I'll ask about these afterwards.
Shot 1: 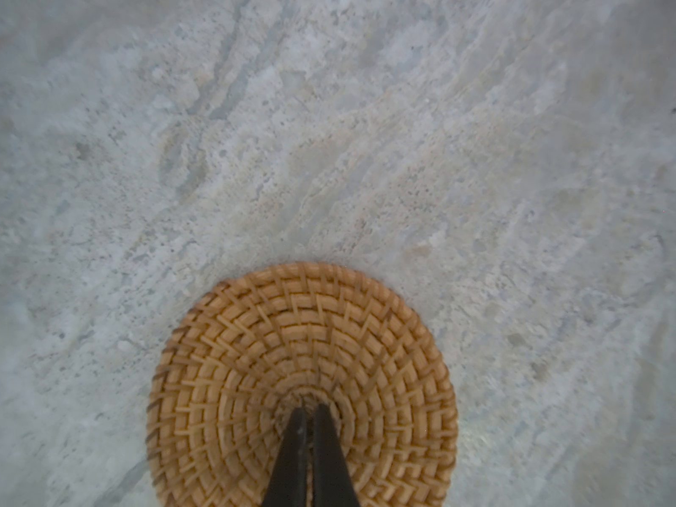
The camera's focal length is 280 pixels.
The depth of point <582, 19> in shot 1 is twelve centimetres.
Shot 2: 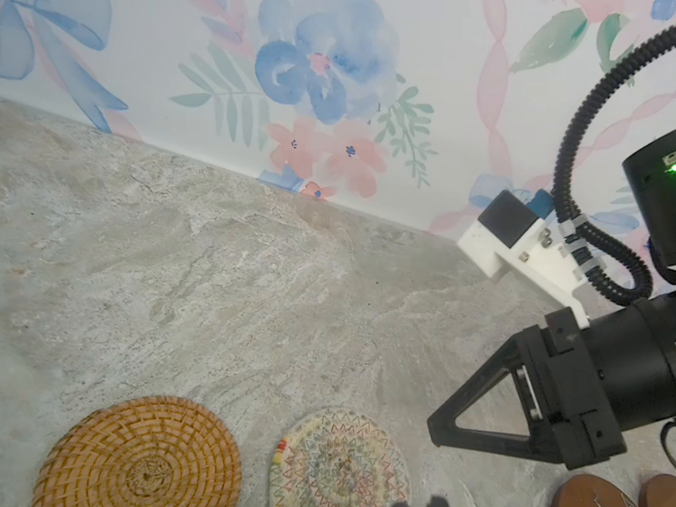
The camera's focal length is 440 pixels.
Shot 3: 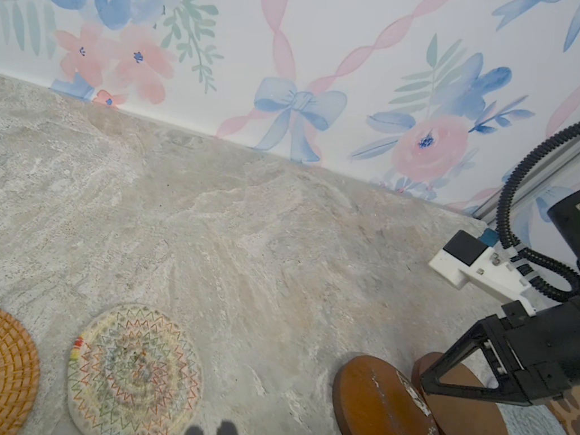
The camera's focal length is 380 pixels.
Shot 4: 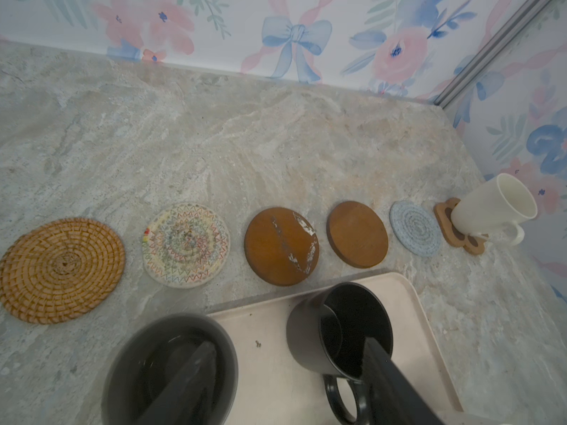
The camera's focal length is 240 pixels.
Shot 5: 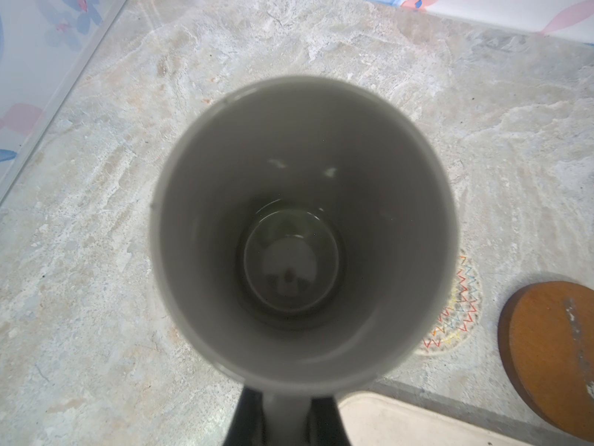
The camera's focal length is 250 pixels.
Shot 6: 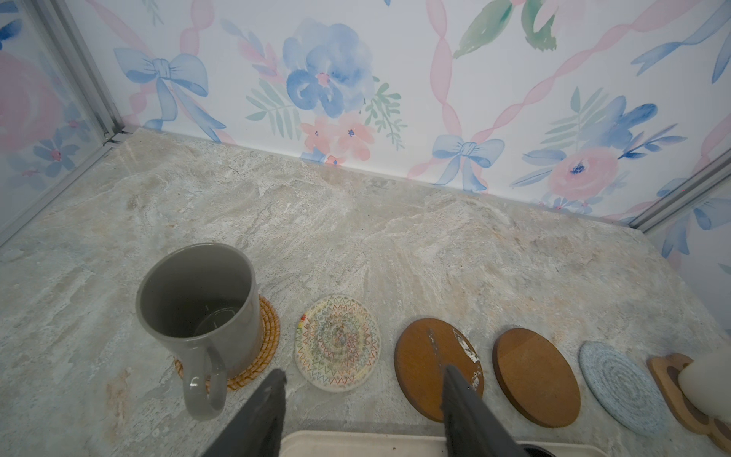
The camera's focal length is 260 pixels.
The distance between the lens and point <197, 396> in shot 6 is eighteen centimetres.
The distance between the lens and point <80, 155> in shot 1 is nine centimetres.
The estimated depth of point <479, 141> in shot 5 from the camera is twenty-eight centimetres.
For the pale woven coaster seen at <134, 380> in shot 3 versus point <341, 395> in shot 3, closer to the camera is the pale woven coaster seen at <134, 380> in shot 3.
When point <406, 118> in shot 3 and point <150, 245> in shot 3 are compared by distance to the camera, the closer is point <150, 245> in shot 3.
